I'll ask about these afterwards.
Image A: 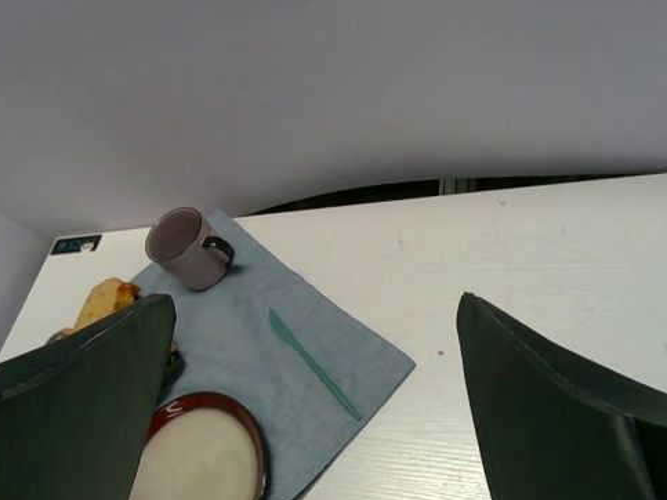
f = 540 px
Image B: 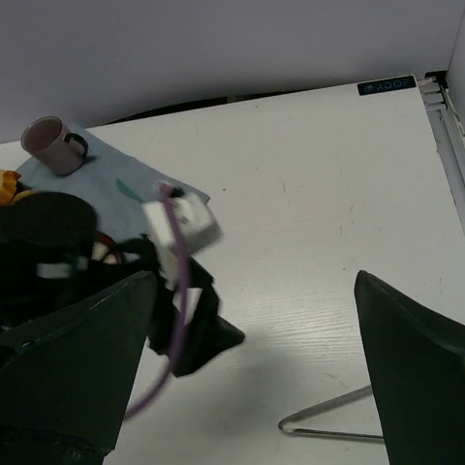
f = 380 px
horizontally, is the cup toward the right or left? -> left
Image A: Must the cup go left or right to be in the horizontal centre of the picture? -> right
